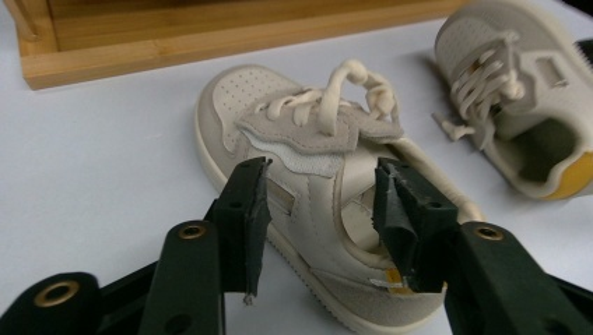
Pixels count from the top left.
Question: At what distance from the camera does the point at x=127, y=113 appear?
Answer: 18.8 cm

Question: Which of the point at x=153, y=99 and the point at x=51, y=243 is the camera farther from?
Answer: The point at x=153, y=99

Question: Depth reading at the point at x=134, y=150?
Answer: 17.4 cm

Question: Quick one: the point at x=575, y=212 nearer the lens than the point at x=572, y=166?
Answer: No

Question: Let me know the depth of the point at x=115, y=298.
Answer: 6.3 cm

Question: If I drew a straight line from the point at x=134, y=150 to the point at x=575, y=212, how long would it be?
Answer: 29.5 cm

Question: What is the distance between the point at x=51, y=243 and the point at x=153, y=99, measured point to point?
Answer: 10.1 cm

